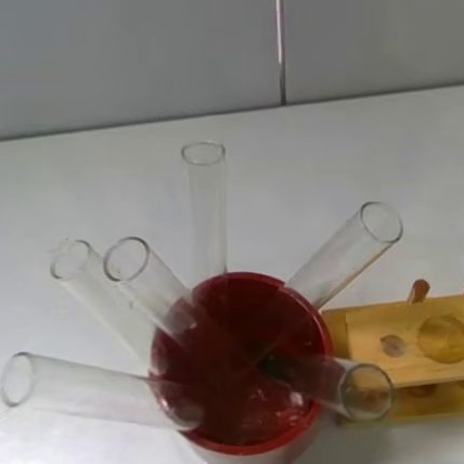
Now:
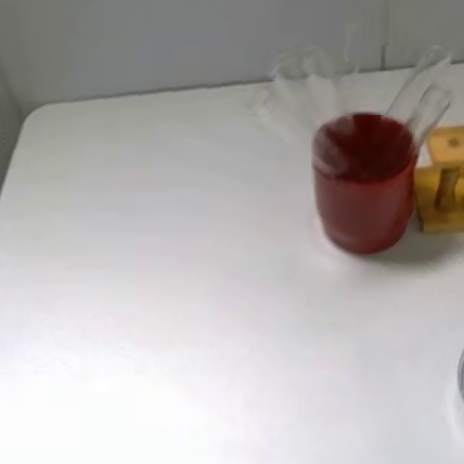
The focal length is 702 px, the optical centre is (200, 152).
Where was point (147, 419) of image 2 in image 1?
out of view
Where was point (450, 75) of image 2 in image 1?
[379, 112]
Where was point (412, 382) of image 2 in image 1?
out of view
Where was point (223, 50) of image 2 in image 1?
[41, 96]
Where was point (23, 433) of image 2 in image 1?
out of view
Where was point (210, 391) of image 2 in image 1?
out of view
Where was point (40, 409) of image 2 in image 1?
out of view
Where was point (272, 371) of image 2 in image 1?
out of view
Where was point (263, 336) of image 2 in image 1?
out of view
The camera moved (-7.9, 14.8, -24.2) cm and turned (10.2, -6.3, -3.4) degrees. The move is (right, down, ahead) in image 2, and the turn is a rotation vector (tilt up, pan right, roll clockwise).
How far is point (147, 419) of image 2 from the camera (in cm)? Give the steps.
Match in image 1: out of view, so can't triangulate
Depth ≈ 50.4 cm
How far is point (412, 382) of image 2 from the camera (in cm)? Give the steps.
Match in image 1: out of view, so can't triangulate
Depth ≈ 48.8 cm
